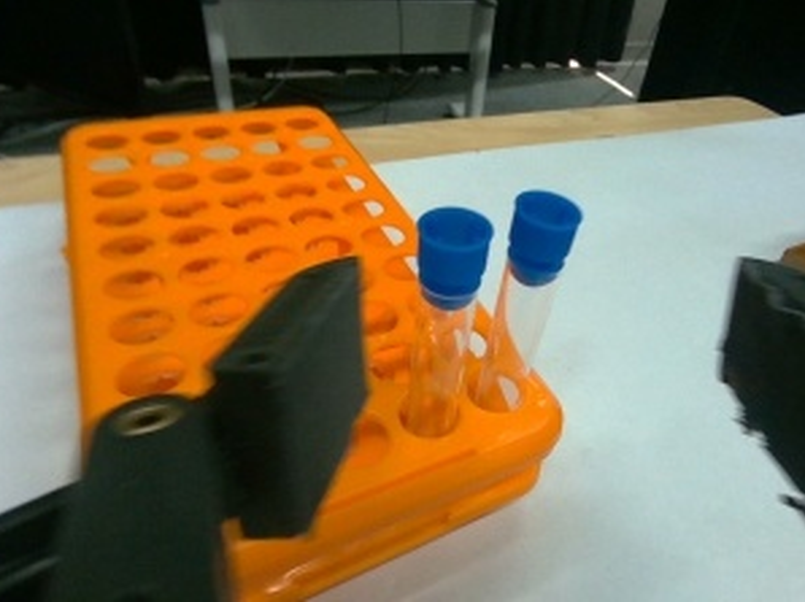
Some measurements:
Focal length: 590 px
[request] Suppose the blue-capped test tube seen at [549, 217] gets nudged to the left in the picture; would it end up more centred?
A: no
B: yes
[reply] B
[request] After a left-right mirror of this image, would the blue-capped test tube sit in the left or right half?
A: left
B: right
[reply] A
